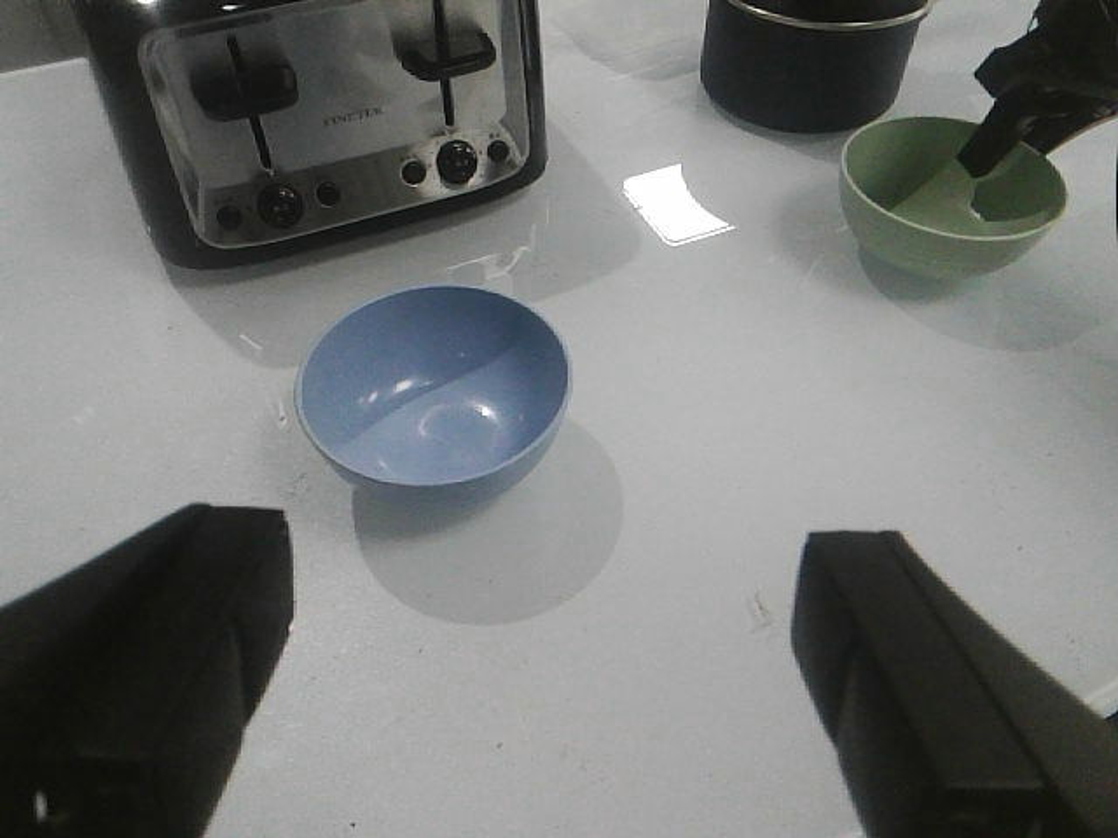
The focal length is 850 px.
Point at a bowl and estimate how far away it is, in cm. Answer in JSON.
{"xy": [432, 391], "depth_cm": 47.7}
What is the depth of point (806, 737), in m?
0.359
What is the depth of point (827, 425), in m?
0.473
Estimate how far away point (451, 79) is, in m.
0.529
